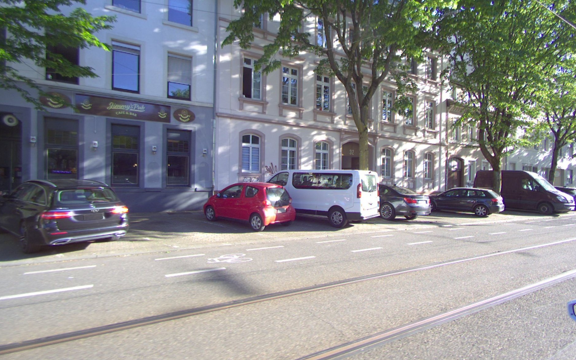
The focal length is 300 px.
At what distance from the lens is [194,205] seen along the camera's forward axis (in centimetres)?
1384

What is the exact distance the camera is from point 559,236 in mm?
8762

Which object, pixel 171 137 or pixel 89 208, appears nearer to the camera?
pixel 89 208

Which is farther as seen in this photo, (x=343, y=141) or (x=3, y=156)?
(x=343, y=141)

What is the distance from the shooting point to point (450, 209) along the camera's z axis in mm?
16951

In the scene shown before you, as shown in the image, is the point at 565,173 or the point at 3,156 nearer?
the point at 3,156

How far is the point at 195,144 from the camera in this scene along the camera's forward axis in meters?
13.9

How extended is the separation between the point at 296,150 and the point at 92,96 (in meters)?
9.59

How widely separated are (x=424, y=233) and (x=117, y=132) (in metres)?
12.1

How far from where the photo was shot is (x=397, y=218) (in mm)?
12361

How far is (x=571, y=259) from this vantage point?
6.07 metres

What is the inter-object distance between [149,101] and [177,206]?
4478 millimetres

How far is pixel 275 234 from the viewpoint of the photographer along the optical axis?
28.3 feet

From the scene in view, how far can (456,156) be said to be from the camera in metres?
25.0

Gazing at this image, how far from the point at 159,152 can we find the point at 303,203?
6656mm

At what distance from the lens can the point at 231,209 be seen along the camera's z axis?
10155 millimetres

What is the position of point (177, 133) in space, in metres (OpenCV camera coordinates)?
(-4.94, -2.01, 13.60)

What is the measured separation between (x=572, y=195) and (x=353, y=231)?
19.2 metres

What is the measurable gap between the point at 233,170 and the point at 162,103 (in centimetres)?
425

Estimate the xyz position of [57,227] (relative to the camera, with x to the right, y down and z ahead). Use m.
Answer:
(-4.51, 0.88, 5.91)

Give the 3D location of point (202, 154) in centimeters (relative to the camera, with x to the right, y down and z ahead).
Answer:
(-396, -112, 1403)

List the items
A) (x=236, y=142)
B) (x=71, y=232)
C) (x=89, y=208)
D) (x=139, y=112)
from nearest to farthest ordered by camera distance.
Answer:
(x=71, y=232)
(x=89, y=208)
(x=139, y=112)
(x=236, y=142)

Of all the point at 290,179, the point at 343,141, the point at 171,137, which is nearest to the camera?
the point at 290,179
